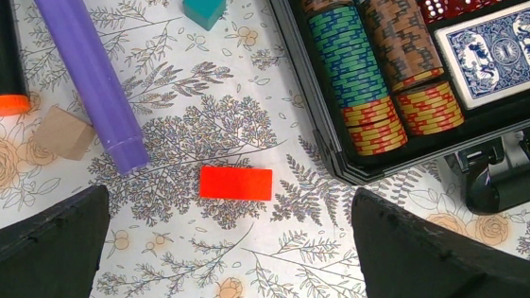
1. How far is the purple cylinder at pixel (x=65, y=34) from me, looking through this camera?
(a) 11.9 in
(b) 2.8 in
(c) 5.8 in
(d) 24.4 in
(a)
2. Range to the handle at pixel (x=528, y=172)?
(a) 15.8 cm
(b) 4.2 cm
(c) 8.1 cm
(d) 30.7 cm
(d)
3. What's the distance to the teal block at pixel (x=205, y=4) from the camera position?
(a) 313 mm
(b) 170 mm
(a)
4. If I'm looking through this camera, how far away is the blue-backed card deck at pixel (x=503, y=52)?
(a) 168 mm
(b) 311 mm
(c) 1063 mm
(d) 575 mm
(b)
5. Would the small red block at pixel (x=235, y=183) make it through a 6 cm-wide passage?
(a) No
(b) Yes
(b)
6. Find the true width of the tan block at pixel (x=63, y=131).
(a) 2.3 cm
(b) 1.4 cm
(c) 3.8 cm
(c)
